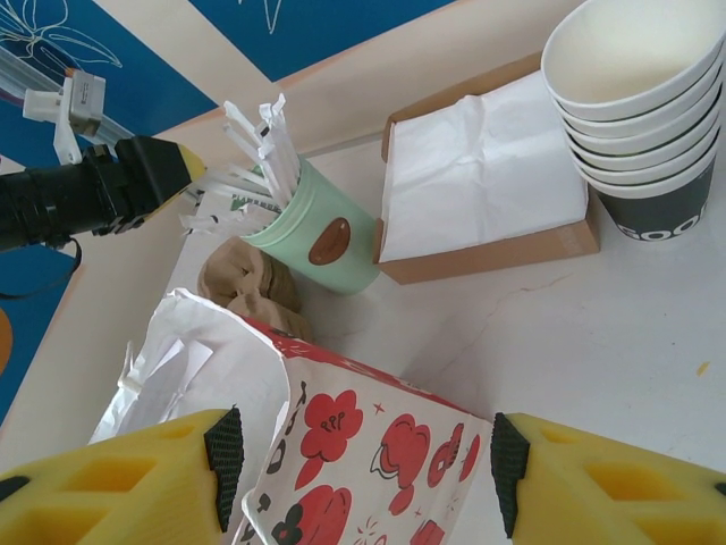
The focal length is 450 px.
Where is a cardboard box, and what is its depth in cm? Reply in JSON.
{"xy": [575, 239], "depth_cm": 37.3}
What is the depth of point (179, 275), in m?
0.81
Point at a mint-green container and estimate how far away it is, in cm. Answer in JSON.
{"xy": [321, 235], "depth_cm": 45.7}
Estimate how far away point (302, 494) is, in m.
0.22
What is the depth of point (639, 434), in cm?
32.0
